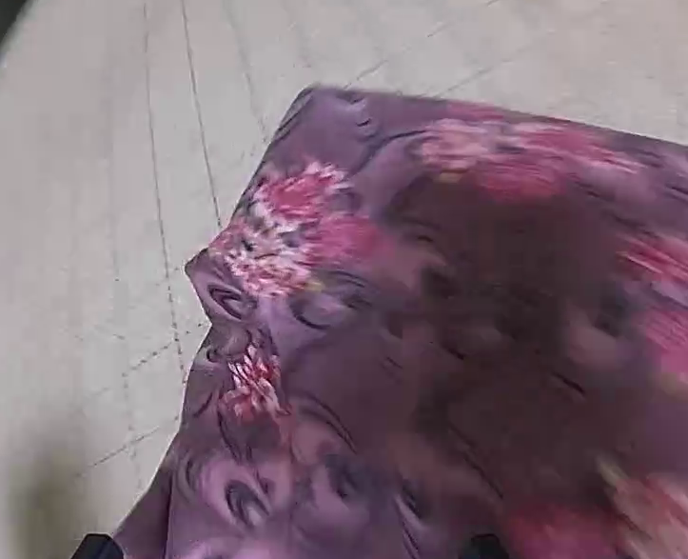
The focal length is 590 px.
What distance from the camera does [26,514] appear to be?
285 mm

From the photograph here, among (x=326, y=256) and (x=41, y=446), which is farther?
(x=41, y=446)

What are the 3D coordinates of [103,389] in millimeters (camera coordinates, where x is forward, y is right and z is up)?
(285, -126, -55)

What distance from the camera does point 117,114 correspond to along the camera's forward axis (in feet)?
1.223

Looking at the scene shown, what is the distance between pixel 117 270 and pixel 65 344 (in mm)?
55

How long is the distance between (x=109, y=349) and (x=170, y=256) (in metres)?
0.060

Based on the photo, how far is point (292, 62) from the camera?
31.1 cm

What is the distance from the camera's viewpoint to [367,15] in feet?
0.991

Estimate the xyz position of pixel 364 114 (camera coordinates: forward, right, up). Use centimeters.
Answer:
(26.8, 1.0, 7.7)

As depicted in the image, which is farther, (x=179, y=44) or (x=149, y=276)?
(x=179, y=44)

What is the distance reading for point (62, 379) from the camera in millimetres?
304

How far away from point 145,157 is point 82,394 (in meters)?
0.146

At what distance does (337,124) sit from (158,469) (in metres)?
0.180

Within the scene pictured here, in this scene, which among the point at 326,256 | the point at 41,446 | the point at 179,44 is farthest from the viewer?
the point at 179,44

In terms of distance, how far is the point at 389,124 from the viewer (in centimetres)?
25.9

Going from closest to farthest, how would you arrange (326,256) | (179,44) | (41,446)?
1. (326,256)
2. (41,446)
3. (179,44)

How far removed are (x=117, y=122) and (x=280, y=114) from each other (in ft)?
0.455

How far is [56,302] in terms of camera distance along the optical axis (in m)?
0.332

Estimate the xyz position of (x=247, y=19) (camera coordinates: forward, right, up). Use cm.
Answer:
(34.5, -5.7, 16.7)

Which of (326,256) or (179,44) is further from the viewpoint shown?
(179,44)

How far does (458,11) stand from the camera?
0.279 m

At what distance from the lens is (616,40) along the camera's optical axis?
9.27 inches
